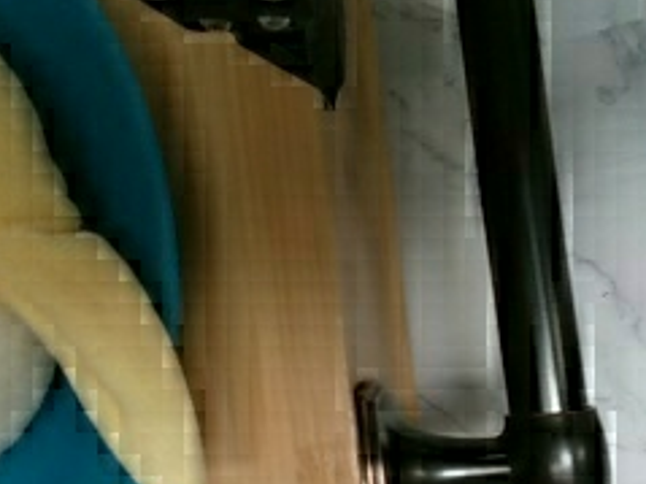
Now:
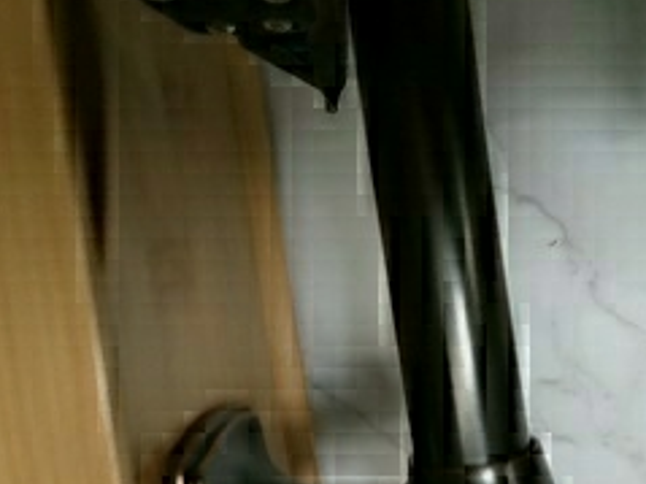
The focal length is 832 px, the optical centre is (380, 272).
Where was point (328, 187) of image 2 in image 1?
[436, 248]
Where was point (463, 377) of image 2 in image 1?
[544, 353]
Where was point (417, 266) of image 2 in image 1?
[515, 282]
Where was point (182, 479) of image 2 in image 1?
[366, 404]
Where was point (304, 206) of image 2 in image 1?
[417, 261]
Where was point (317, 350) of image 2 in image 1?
[424, 369]
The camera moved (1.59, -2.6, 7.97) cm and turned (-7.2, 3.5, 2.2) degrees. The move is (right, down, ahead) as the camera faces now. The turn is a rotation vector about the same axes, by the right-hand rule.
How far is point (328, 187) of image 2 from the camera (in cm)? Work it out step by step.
In image 1: (436, 248)
Lens distortion: small
With the camera's turn undone = (436, 248) rotated by (7.2, -3.5, -2.2) degrees = (382, 141)
Parallax in x = 382 - 328 = 54 px
Pixels from centre = 382 - 380 = 2 px
Depth = (focal length · move right - pixels from centre · move ahead) / parallax = (832 · 1.59 - 2 · 7.97) / 54 = (1322.88 - 15.94) / 54 = 1306.94 / 54 = 24.2 cm
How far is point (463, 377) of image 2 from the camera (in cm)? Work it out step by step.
In image 1: (544, 353)
Lens distortion: small
With the camera's turn undone = (544, 353) rotated by (7.2, -3.5, -2.2) degrees = (492, 243)
Parallax in y = 243 - 377 = -134 px
Pixels from centre = 243 - 272 = -29 px
Depth = (focal length · move down - pixels from centre · move ahead) / parallax = (832 · (-2.6) - (-29) · 7.97) / (-134) = (-2163.2 - (-231.13)) / (-134) = -1932.07 / (-134) = 14.4 cm
